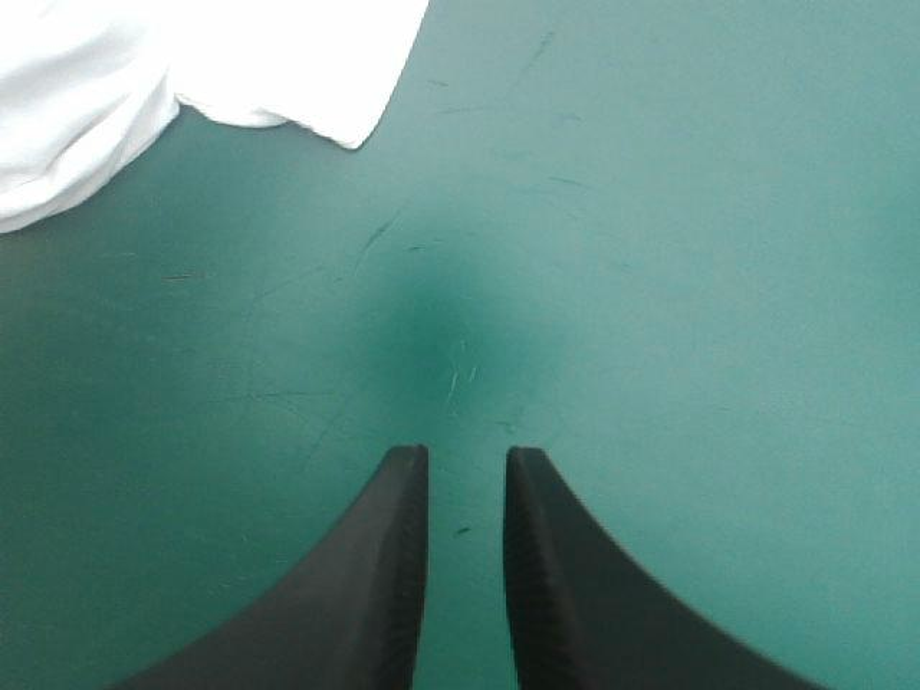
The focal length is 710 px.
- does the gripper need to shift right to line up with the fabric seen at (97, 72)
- No.
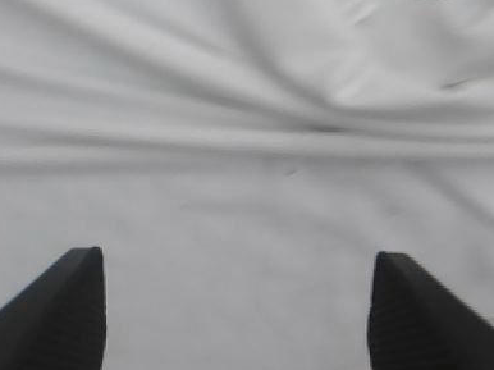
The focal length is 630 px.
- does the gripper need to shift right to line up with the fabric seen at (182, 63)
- No.
